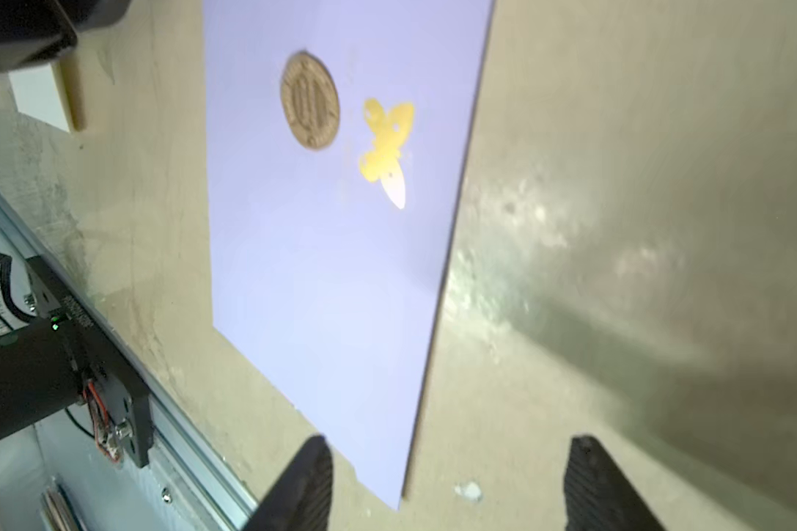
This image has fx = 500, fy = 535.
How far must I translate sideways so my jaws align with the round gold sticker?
0.041 metres to the left.
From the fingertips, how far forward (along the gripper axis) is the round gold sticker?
0.074 metres.
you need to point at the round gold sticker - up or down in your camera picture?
Up.
